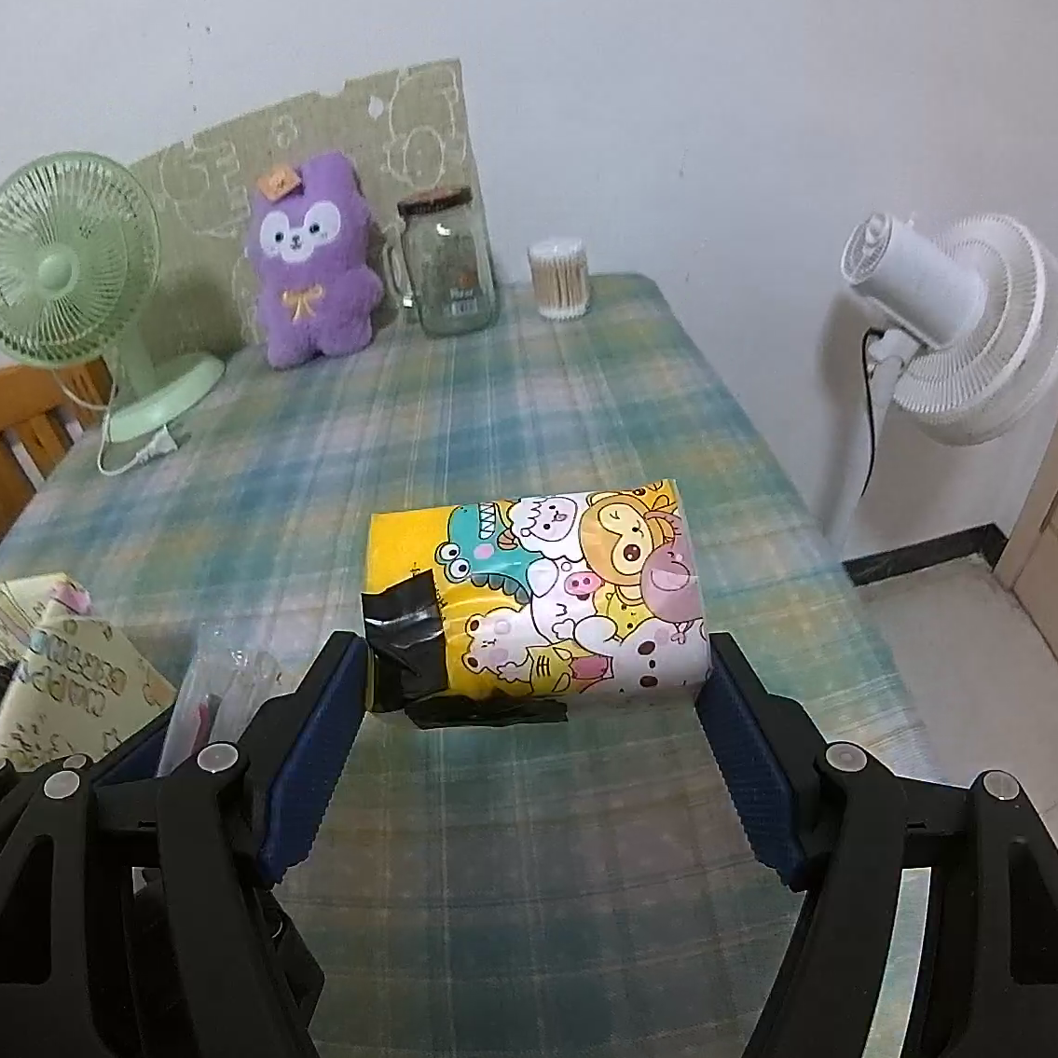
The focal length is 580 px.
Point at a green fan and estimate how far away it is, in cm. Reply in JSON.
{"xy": [82, 300], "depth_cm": 39.2}
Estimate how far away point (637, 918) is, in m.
0.161
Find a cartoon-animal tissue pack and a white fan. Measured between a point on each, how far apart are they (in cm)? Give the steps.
Cartoon-animal tissue pack: at (574, 595), depth ~ 11.8 cm
White fan: at (979, 300), depth ~ 45.3 cm
Offset in the image plane ~ 52.7 cm
Depth offset = 45.3 - 11.8 = 33.5 cm
Total distance = sqrt(offset in the image plane**2 + depth offset**2) = sqrt(52.7**2 + 33.5**2) = 62.4 cm
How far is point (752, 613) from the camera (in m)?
0.256
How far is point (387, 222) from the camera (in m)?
0.579
